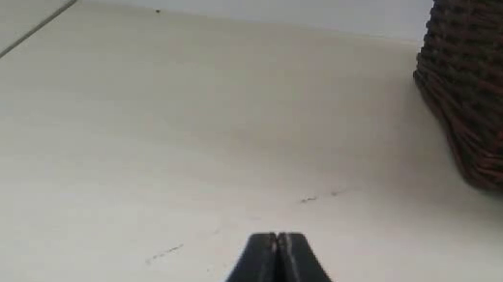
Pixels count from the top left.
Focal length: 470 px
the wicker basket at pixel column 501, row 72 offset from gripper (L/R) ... 18.7 centimetres to the right
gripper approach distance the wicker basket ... 29.3 centimetres
